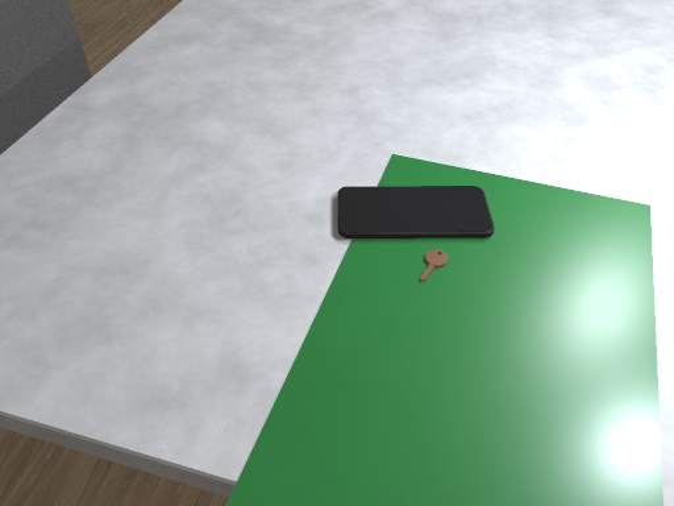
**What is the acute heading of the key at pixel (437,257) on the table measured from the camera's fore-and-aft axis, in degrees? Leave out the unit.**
15

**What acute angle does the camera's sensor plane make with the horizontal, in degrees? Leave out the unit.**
45

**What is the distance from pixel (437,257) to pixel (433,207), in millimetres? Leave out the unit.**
67

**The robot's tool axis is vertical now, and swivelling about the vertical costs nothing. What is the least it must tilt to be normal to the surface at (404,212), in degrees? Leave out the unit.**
0

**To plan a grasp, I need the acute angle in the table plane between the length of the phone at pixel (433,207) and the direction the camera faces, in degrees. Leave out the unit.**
89

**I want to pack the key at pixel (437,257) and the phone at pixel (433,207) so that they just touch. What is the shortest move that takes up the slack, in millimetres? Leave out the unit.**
17

